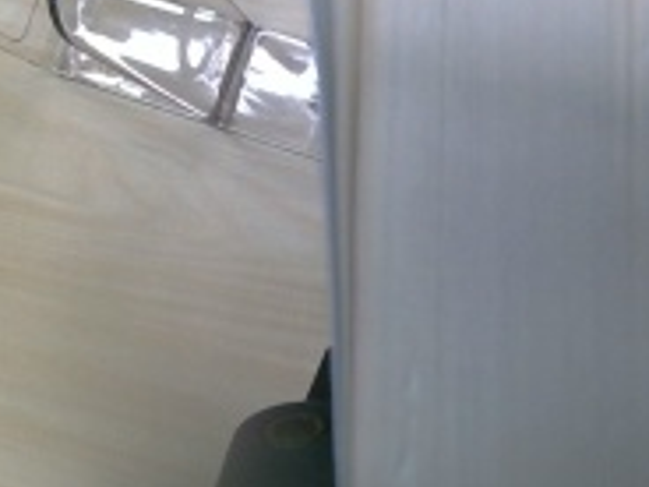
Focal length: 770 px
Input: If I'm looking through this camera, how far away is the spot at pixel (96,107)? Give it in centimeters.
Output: 35.3 centimetres
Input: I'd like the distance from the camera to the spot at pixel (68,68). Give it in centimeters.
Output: 35.7 centimetres
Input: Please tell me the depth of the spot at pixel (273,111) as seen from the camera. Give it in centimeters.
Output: 33.3 centimetres
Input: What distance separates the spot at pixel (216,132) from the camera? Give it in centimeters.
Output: 33.9 centimetres
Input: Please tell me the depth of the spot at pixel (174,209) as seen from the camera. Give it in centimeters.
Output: 34.2 centimetres
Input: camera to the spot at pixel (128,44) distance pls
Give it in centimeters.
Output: 35.0 centimetres
